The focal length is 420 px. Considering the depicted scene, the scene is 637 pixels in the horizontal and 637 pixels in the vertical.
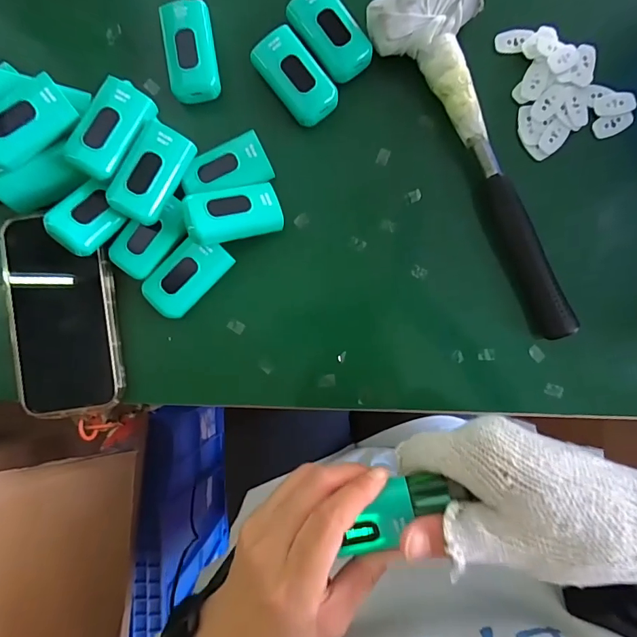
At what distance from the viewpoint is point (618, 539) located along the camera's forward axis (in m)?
0.189

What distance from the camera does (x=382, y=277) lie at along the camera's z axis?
331mm

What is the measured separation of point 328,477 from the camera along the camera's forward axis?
0.224 metres

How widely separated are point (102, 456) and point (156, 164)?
0.270 m

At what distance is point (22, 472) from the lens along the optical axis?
0.331 meters

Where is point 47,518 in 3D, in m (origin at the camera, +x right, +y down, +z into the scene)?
(-0.224, 0.165, 0.350)

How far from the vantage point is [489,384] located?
1.052ft

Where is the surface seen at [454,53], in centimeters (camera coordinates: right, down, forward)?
(9.6, -18.7, 29.9)

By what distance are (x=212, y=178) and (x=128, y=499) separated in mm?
318

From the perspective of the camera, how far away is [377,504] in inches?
8.81

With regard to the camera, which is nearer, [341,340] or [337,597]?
[337,597]

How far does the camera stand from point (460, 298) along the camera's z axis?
323 millimetres

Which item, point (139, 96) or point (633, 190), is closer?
point (139, 96)

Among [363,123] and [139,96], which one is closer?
[139,96]

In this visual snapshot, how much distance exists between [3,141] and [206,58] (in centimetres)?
15.0

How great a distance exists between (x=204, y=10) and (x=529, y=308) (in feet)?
1.076

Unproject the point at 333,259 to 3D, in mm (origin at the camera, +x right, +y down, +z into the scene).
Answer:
(12, -47, 335)

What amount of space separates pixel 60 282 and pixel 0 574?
0.226 meters

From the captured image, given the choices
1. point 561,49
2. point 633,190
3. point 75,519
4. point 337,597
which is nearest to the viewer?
point 337,597

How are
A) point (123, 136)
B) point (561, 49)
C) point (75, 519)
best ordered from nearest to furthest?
point (123, 136) → point (561, 49) → point (75, 519)

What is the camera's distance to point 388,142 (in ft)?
1.061

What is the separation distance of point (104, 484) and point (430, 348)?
0.320 metres

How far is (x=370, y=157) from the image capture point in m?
0.326
